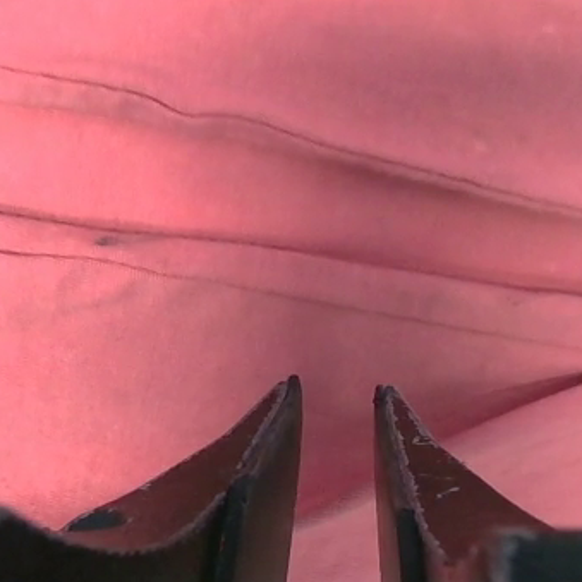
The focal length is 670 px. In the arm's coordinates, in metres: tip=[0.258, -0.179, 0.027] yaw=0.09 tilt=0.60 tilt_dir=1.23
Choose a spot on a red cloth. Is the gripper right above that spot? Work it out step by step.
Red cloth: pixel (555, 169)
Where the gripper would land: (319, 364)
Offset right in the image ~ 0.058 m
Offset up in the image ~ 0.047 m
Image right, in the arm's axes = (cos(yaw), sin(yaw)) = (cos(0.09), sin(0.09)) = (0.996, 0.090)
Image up, in the arm's axes = (-sin(yaw), cos(yaw)) = (-0.090, 0.996)
Move = offset right * image right + offset up * image up = 0.058 * (0.996, 0.090) + 0.047 * (-0.090, 0.996) = (0.054, 0.052) m
New position = tip + move = (0.258, -0.179) + (0.054, 0.052) = (0.312, -0.127) m
Length of the move = sqrt(0.054**2 + 0.052**2) = 0.075 m
Lined up (within 0.02 m)? 0.075 >= 0.02, so no
